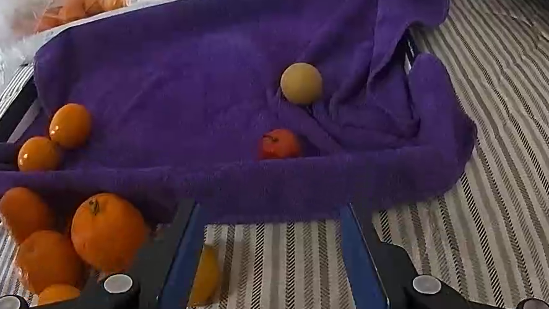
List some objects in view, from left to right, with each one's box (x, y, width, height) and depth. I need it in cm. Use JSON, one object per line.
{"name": "orange fruit", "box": [15, 230, 69, 64], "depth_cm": 17.0}
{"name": "orange fruit", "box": [17, 137, 44, 35], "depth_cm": 23.2}
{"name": "orange fruit", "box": [37, 284, 43, 22], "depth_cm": 15.1}
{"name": "orange fruit", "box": [49, 103, 43, 46], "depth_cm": 25.2}
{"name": "orange fruit", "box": [71, 193, 78, 81], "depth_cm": 16.9}
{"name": "orange fruit", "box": [188, 245, 32, 62], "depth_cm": 15.9}
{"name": "red fruit", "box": [259, 129, 43, 30], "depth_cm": 20.2}
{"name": "brown round fruit", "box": [280, 63, 42, 43], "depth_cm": 23.4}

